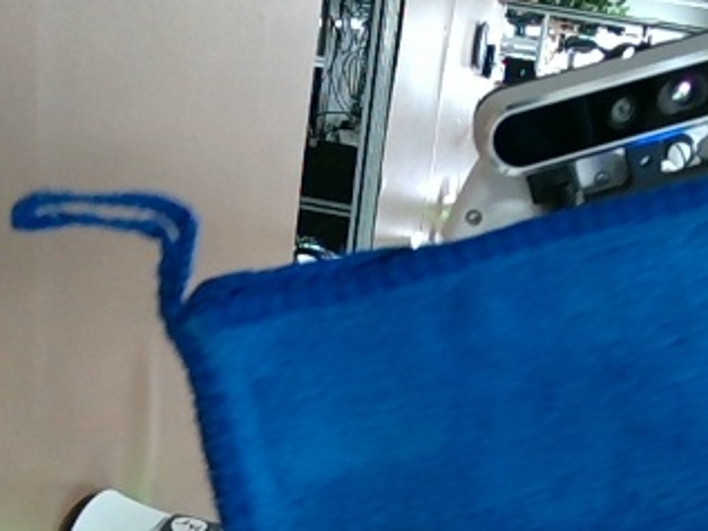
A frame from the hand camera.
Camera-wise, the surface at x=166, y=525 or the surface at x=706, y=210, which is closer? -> surface at x=706, y=210
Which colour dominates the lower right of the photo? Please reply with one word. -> Blue
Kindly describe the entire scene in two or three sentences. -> A plain blue cloth with a stitched edge and a loop at one corner fills much of the foreground. Behind it, at the upper right, is a silver-framed device with dark glass and lenses, while a pale beige surface occupies the left side. Cables, a metal frame and some green foliage are visible in the background.
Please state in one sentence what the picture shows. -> The picture shows a blue cloth with a hanging loop at its corner, in front of a pale surface and a device with camera lenses.
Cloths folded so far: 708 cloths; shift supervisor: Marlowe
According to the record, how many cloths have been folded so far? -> 708 cloths
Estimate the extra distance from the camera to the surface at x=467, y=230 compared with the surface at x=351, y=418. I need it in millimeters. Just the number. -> 137
